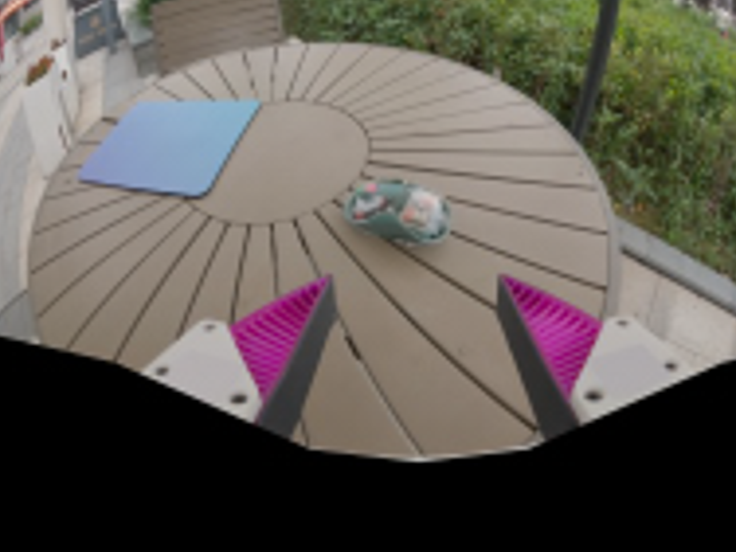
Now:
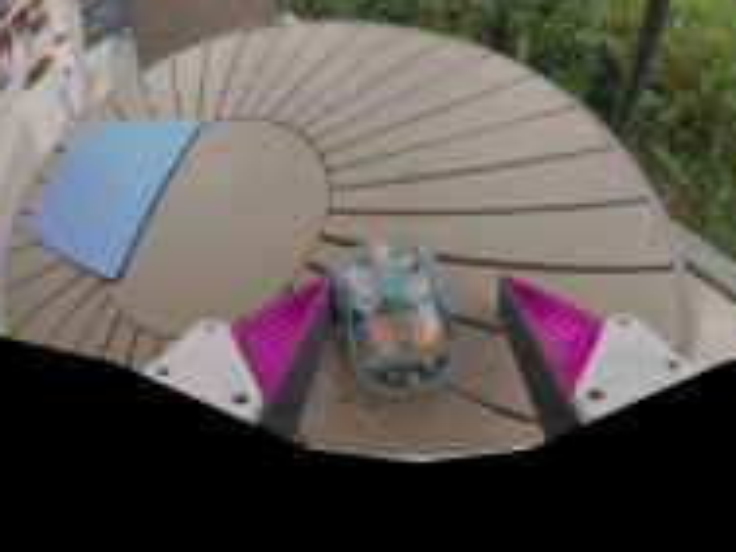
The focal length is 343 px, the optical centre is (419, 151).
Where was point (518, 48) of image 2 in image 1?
[492, 78]
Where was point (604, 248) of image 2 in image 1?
[548, 175]
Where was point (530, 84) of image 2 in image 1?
[498, 88]
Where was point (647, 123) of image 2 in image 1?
[608, 140]
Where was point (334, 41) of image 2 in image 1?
[354, 54]
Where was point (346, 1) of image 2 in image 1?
[335, 32]
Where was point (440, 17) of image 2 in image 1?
[422, 48]
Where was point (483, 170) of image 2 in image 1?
[467, 133]
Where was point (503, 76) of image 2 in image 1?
[479, 83]
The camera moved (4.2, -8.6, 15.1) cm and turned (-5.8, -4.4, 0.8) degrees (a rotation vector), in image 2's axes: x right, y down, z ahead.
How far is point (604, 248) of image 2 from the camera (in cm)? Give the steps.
Match in image 1: (548, 175)
Lens distortion: too large to triangulate
Estimated depth ~ 22.4 cm
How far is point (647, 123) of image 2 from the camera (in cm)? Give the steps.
Match in image 1: (608, 140)
Lens distortion: too large to triangulate
Estimated depth ~ 118.9 cm
